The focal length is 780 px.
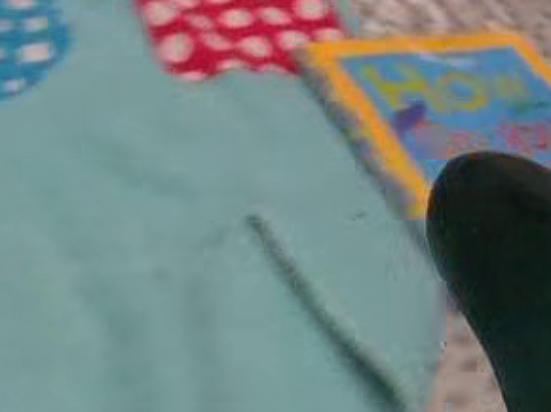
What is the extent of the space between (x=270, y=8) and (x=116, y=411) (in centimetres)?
31.0

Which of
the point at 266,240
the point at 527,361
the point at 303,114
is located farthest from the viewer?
the point at 303,114

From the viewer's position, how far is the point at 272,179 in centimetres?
39.5

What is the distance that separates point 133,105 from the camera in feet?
1.350

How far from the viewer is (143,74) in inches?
16.94

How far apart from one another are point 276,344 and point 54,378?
9.1cm

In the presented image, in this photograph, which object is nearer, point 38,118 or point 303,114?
point 38,118

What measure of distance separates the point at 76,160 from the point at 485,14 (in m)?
0.335

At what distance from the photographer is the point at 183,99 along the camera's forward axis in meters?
0.423

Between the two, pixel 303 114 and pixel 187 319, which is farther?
pixel 303 114

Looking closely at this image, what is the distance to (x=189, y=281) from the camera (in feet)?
1.107

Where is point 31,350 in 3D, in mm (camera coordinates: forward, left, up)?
(297, 95, -57)

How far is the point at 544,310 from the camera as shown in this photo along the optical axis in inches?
3.35

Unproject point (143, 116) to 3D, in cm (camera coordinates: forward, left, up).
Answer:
(40.7, 7.0, 4.7)

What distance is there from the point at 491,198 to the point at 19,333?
0.246 metres

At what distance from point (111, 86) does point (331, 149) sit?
12.5 cm

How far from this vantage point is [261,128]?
42.1 centimetres

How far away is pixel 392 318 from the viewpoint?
0.350 m

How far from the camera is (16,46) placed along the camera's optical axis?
0.423 meters

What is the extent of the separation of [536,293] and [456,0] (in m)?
0.524

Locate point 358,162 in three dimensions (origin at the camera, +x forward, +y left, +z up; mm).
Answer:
(421, -43, 24)

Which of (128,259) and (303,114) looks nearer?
(128,259)

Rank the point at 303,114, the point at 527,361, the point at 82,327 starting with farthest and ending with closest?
the point at 303,114 > the point at 82,327 > the point at 527,361
